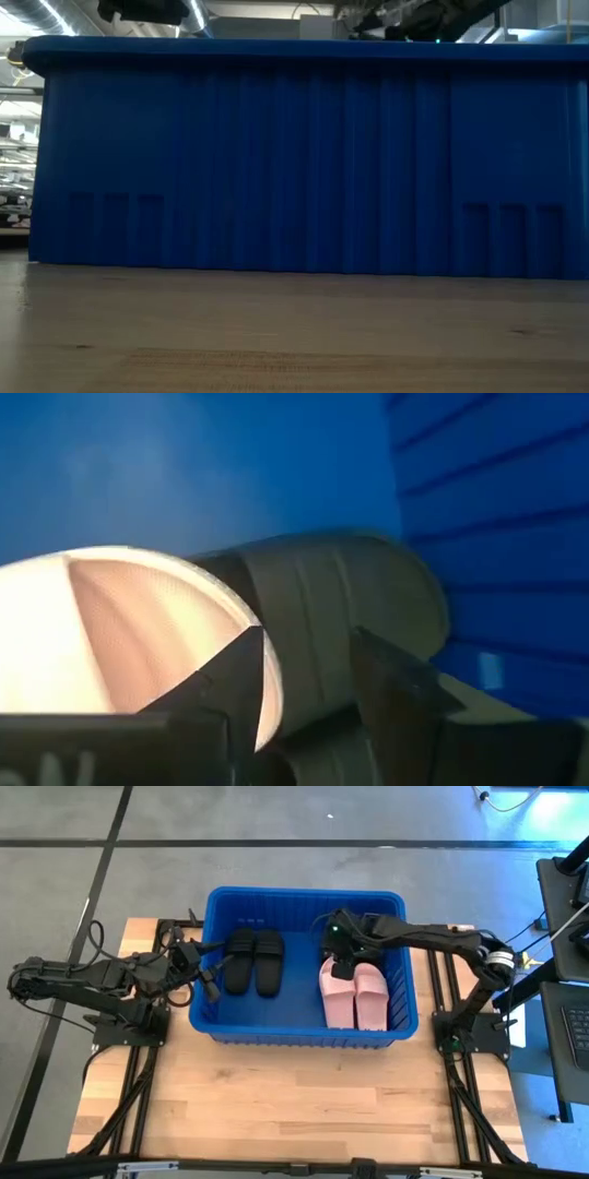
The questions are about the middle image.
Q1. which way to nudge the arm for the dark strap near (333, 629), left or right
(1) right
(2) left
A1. 1

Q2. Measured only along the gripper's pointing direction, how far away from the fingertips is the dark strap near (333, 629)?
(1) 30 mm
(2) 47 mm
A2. 2

